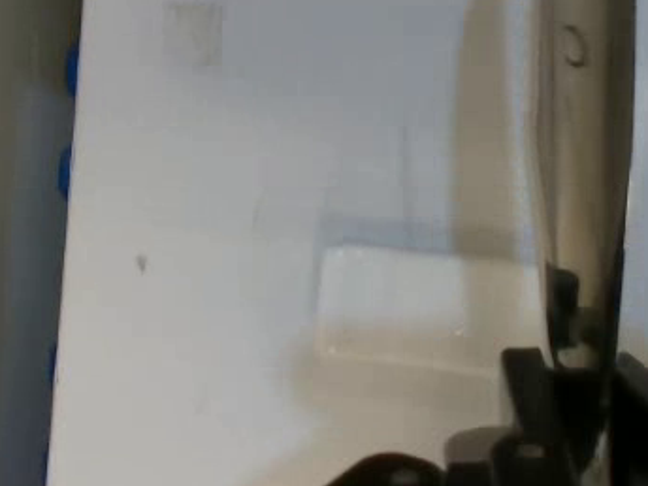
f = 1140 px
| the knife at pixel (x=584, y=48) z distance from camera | 0.168 metres |
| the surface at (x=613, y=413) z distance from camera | 0.171 metres |
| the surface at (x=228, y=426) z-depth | 0.344 metres |
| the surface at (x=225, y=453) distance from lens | 0.345 metres |
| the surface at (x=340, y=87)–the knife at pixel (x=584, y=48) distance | 0.164 metres |
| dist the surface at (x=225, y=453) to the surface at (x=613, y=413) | 0.192 metres |
